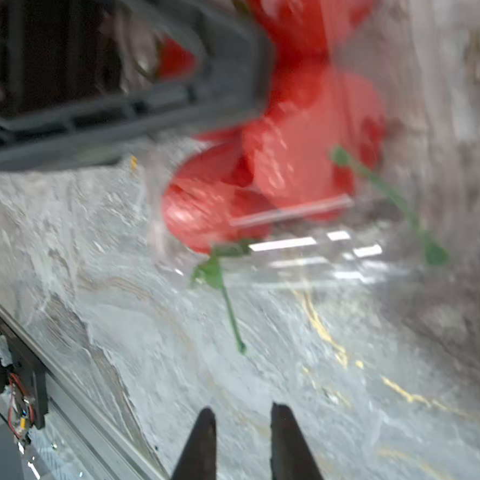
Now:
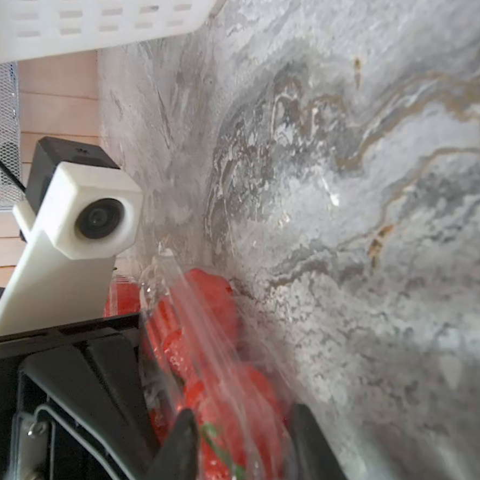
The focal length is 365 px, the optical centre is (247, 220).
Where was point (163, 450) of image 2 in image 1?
moved
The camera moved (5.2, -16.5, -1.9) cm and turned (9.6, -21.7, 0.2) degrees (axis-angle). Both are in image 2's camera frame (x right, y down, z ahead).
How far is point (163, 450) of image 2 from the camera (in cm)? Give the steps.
Match in image 1: it moved, so can't triangulate
Estimated depth ≈ 7.7 cm
